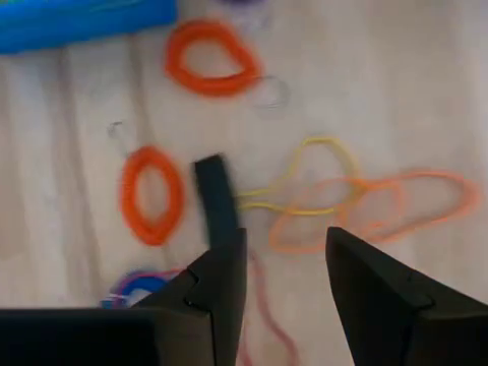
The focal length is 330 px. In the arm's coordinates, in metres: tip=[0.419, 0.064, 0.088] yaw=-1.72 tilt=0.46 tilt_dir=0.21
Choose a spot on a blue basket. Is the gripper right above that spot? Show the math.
Blue basket: at (26, 24)
Where the gripper would land: (297, 226)
Gap right in the picture ≈ -0.141 m
Gap up in the picture ≈ 0.109 m
Picture right, in the arm's axes = (cos(yaw), sin(yaw)) = (cos(-1.72), sin(-1.72)) = (-0.149, -0.989)
Picture up, in the arm's axes = (-sin(yaw), cos(yaw)) = (0.989, -0.149)
Move = gap right * picture right + gap up * picture up = -0.141 * (-0.149, -0.989) + 0.109 * (0.989, -0.149) = (0.129, 0.123) m
Target = tip + move = (0.419, 0.064) + (0.129, 0.123) = (0.548, 0.187) m
Distance to move = sqrt(0.129^2 + 0.123^2) = 0.178 m
Lined up (within 0.02 m)? 0.178 >= 0.02, so no
